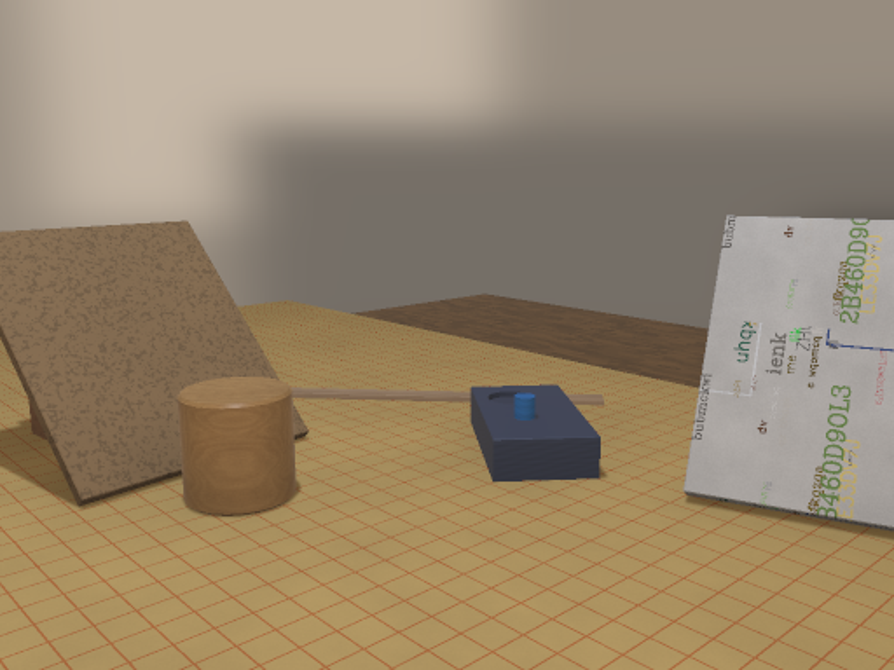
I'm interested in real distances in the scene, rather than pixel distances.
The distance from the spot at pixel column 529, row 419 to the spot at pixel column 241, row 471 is 145 mm.
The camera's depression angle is 12 deg.
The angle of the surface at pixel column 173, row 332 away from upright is 44 deg.
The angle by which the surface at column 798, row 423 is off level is 61 deg.
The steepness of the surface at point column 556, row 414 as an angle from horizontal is 0 deg.
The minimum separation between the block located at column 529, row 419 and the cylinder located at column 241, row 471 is 91 mm.
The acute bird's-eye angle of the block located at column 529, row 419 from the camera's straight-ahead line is 5 deg.
